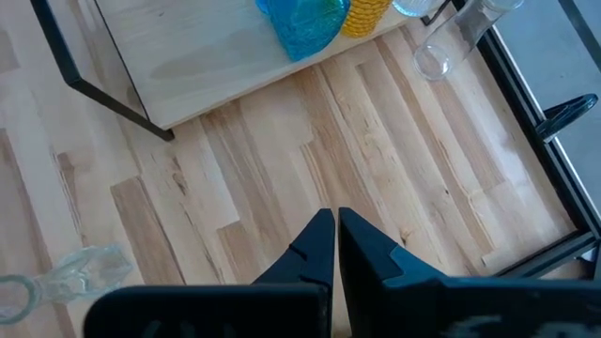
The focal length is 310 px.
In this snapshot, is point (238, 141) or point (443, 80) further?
point (443, 80)

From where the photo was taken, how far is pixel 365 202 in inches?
15.69

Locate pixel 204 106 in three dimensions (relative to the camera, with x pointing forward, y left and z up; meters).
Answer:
(0.353, 0.120, 0.073)

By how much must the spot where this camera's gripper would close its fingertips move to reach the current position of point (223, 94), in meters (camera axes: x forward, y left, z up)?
(0.247, 0.109, 0.106)

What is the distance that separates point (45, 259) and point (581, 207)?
681 millimetres

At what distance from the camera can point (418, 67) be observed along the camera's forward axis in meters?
0.432

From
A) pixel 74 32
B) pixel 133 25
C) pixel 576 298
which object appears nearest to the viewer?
pixel 576 298

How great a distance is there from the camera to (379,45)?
1.422ft

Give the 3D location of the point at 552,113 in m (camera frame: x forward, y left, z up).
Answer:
(0.429, -0.349, 0.080)

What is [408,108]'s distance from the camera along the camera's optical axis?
423 mm

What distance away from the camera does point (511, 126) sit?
1.415ft

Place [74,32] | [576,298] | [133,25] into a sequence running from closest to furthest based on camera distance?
[576,298] → [133,25] → [74,32]

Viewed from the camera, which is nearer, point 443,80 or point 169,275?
point 169,275

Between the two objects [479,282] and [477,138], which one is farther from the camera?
[477,138]

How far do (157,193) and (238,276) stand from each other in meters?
0.143

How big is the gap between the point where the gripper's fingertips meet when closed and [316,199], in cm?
28.5

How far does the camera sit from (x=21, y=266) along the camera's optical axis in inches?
13.84

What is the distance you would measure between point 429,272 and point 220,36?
0.379m

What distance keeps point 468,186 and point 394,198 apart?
105 mm

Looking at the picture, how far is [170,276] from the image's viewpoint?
0.365 meters

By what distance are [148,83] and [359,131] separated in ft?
0.873

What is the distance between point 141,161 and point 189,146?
6.1cm

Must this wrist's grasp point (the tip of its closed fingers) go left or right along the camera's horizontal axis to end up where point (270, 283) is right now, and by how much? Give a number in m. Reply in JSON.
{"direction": "left", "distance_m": 0.017}

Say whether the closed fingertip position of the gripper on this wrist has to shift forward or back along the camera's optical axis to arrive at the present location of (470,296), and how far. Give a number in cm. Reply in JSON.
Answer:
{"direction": "back", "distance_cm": 7.5}

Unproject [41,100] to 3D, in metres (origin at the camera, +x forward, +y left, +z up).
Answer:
(0.382, 0.337, 0.087)

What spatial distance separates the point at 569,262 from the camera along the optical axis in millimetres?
396

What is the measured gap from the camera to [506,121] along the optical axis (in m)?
0.432
